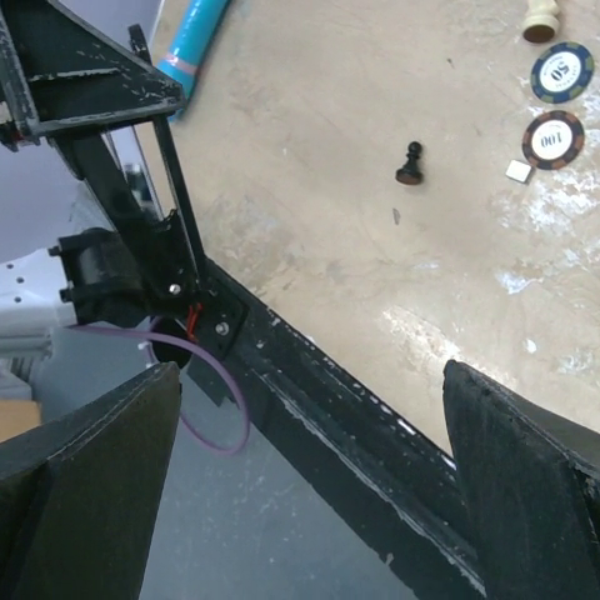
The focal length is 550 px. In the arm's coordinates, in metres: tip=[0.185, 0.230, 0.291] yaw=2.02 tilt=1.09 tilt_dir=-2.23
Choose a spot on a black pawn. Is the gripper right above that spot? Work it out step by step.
Black pawn: pixel (406, 175)
Where the gripper would land: (580, 378)
Error right in the image ≈ -0.111 m
Error up in the image ≈ 0.157 m
Image right, in the arm's axes = (cos(yaw), sin(yaw)) = (cos(2.02), sin(2.02)) = (-0.434, 0.901)
Image up, in the arm's axes = (-sin(yaw), cos(yaw)) = (-0.901, -0.434)
Move = error right * image right + error up * image up = -0.111 * (-0.434, 0.901) + 0.157 * (-0.901, -0.434) = (-0.093, -0.168) m
Goal = tip + move = (0.185, 0.230) + (-0.093, -0.168) = (0.092, 0.062) m
Length of the move = sqrt((-0.093)^2 + (-0.168)^2) = 0.192 m
Lined up (within 0.02 m)? 0.192 >= 0.02, so no
